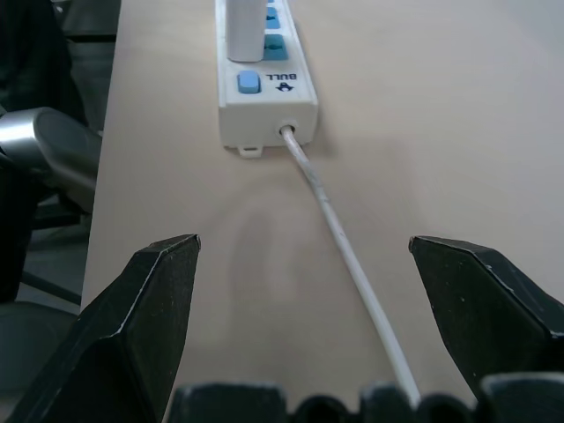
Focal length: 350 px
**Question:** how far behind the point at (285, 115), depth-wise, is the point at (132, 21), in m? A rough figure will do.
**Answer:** About 0.11 meters.

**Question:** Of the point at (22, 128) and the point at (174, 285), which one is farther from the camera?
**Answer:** The point at (22, 128).

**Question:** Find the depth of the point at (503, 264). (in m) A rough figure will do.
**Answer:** About 0.07 meters.

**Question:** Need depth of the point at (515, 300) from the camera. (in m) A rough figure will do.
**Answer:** About 0.06 meters.

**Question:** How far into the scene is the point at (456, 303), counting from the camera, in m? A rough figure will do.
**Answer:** About 0.08 meters.

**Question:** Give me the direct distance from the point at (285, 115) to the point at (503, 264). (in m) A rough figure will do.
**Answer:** About 0.16 meters.

